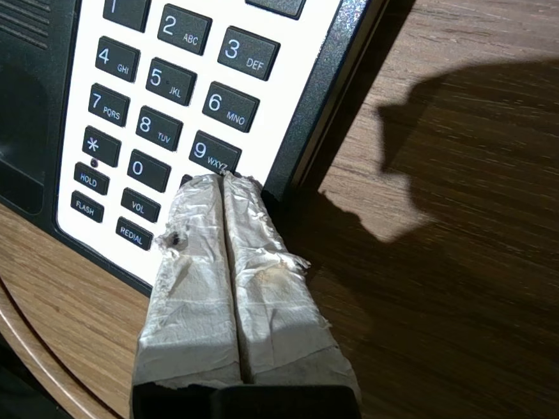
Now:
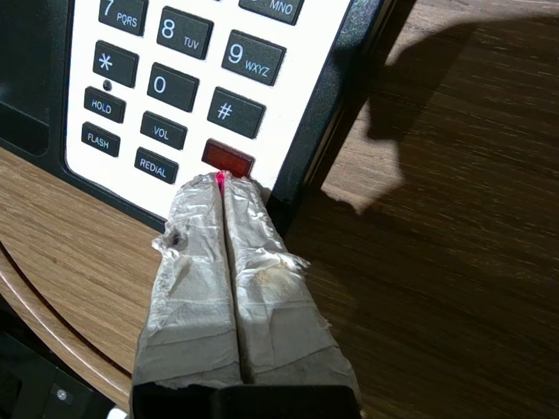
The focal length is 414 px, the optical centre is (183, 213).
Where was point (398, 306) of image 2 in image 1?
[374, 364]
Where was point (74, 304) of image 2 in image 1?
[74, 351]
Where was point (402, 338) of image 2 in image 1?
[379, 394]
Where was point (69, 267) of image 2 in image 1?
[70, 316]
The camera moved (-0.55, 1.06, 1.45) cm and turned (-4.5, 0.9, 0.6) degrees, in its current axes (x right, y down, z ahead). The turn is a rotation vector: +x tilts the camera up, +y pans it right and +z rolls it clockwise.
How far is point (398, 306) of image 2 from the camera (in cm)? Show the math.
In image 1: (374, 364)
Lens distortion: small
Without the rotation = (374, 364) rotated by (4.5, -0.9, -0.6) degrees = (363, 325)
Parallax in x = 363 - 398 = -35 px
Pixels from centre = 363 - 183 = 180 px
Depth = (focal length * move right - pixels from centre * move ahead) / parallax = (414 * (-0.55) - 180 * 1.45) / (-35) = (-227.7 - 261) / (-35) = -488.7 / (-35) = 14.0 cm
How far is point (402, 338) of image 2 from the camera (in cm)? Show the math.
In image 1: (379, 394)
Lens distortion: small
Without the rotation = (379, 394) rotated by (4.5, -0.9, -0.6) degrees = (367, 353)
Parallax in x = 367 - 402 = -35 px
Pixels from centre = 367 - 183 = 184 px
Depth = (focal length * move right - pixels from centre * move ahead) / parallax = (414 * (-0.55) - 184 * 1.45) / (-35) = (-227.7 - 266.8) / (-35) = -494.5 / (-35) = 14.1 cm
